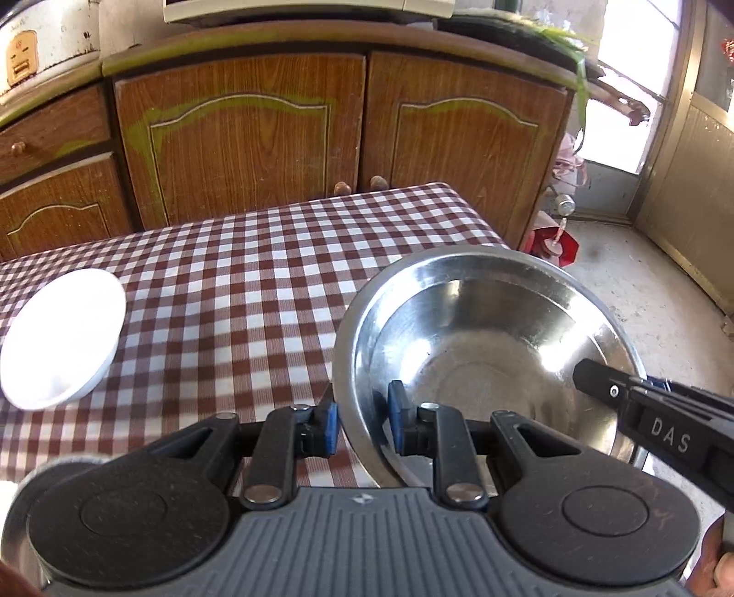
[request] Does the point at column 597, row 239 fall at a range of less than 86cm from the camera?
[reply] No.
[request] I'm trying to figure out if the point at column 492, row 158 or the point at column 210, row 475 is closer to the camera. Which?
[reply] point at column 210, row 475
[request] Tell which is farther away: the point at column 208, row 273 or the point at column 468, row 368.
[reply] point at column 208, row 273
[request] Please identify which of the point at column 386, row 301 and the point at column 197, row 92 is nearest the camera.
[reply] point at column 386, row 301
